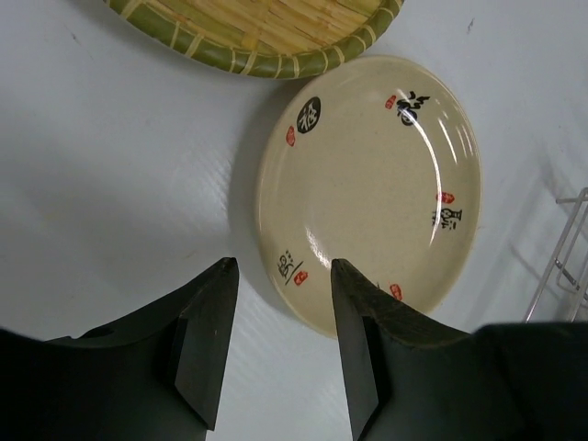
If this photo were cut into a left photo and a right photo, which one, left or right, would the dish rack at column 568, row 280 mostly fit into?
Answer: Right
To get the dish rack at column 568, row 280 out of the picture by the longest sideways route, do I slide it right or left?
Answer: Left
